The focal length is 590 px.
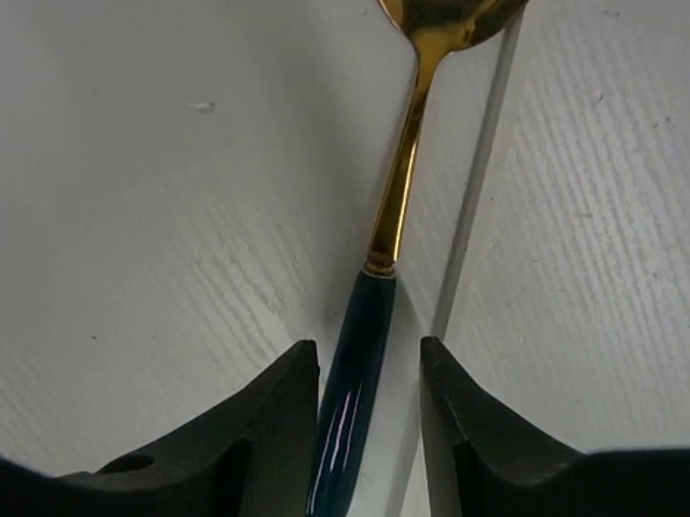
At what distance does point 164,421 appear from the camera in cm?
17.7

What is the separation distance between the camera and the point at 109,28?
14.5 centimetres

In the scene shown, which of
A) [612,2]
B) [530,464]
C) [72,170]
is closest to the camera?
[530,464]

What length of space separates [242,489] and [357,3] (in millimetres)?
112

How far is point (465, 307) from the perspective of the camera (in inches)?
6.22

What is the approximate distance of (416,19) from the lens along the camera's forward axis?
0.448ft

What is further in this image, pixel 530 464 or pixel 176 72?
pixel 176 72

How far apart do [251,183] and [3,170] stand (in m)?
0.065

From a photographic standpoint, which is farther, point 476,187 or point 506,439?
point 476,187

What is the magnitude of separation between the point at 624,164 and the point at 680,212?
0.068 feet

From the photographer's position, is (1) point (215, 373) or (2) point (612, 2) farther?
(1) point (215, 373)

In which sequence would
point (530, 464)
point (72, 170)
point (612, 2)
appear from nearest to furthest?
1. point (530, 464)
2. point (612, 2)
3. point (72, 170)

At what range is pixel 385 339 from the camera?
0.519ft

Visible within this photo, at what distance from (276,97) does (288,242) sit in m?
0.037

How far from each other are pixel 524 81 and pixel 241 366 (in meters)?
0.108

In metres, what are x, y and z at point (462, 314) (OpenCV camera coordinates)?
(0.032, 0.015, 0.159)

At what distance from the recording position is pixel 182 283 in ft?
0.535

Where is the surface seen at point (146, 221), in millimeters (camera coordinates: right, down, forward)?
(-52, -10, 159)

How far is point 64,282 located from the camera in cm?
16.6

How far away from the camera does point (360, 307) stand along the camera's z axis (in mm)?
155

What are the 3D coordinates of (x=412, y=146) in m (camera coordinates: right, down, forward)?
(0.017, -0.028, 0.146)

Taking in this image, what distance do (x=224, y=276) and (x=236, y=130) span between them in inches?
1.54

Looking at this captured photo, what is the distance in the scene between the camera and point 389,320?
15.8 centimetres
